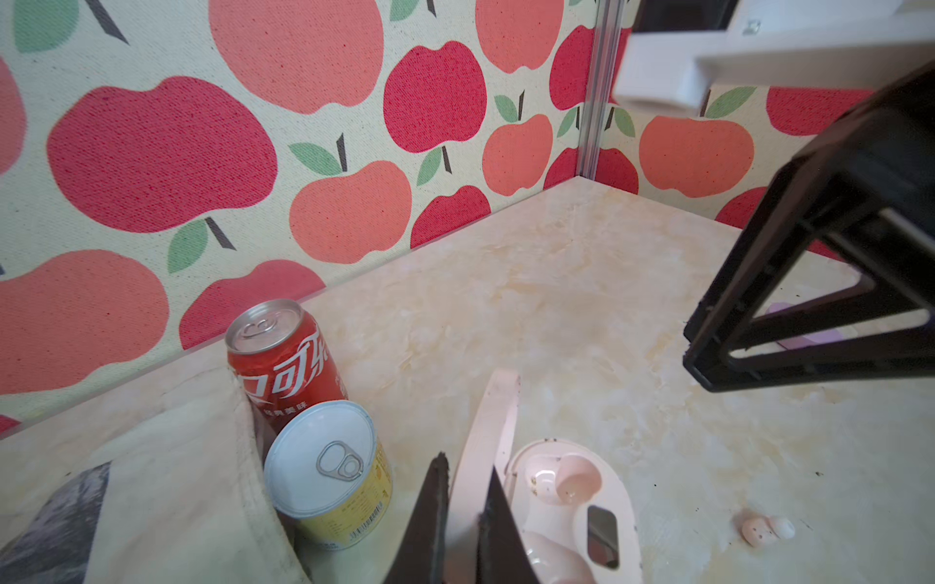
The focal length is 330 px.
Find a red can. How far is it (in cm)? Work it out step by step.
Pixel: (280, 359)
Edges: (254, 306), (305, 408)
Size in the image = √((305 − 254)² + (408 − 306)²) = 114 px
Real size ≈ 8.5 cm
Depth = focal length × real size / size in the image = 330 × 8.5 / 114 = 24.6 cm
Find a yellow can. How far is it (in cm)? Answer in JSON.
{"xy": [329, 481], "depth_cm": 21.1}
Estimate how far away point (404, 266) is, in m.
0.498
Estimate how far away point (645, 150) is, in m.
0.656
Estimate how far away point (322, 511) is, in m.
0.197
